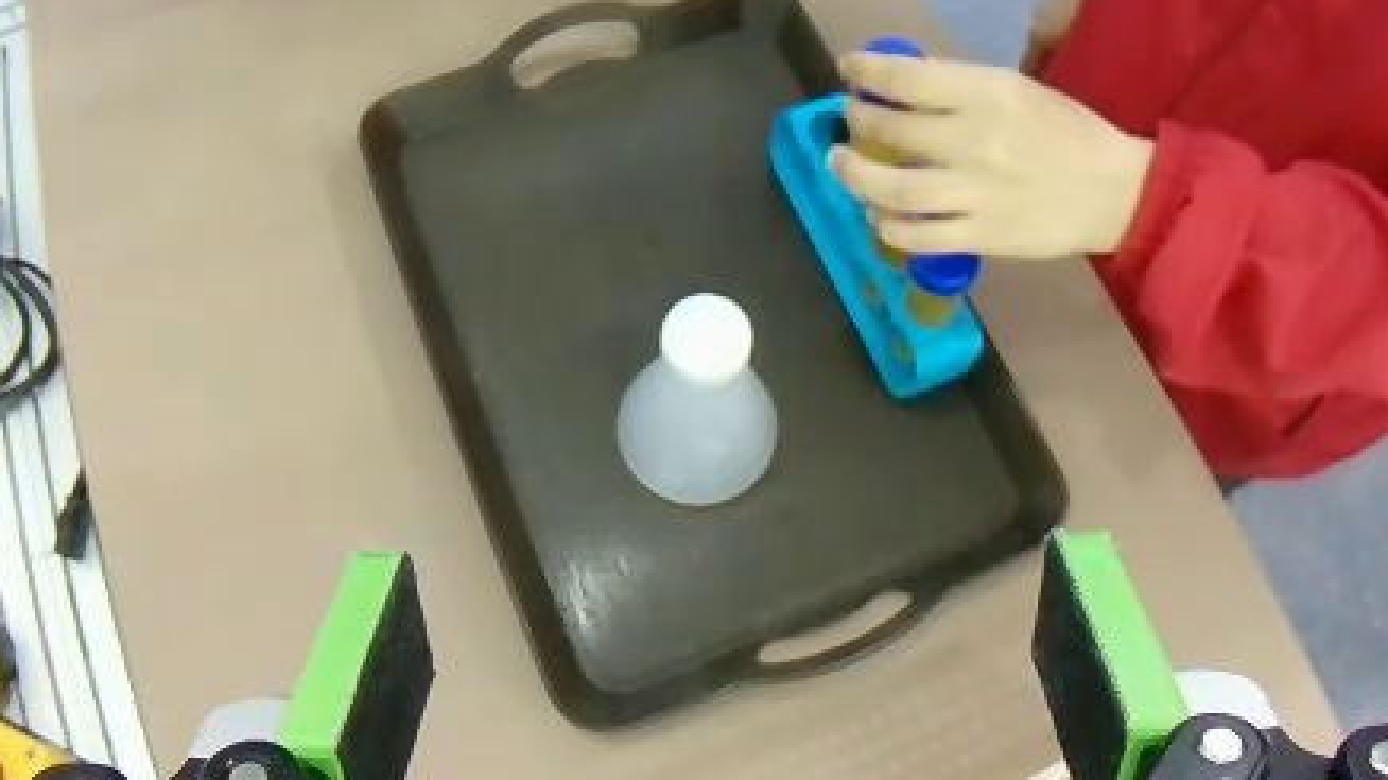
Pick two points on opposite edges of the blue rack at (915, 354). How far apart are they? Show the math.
Real size ≈ 17.3 cm
Opposite edges: (803, 105), (946, 382)
Size in pixels = √((946 - 803)² + (382 - 105)²) = 312 px
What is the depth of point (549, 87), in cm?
71.2
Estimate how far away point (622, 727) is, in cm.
51.7
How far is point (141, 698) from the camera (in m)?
0.533
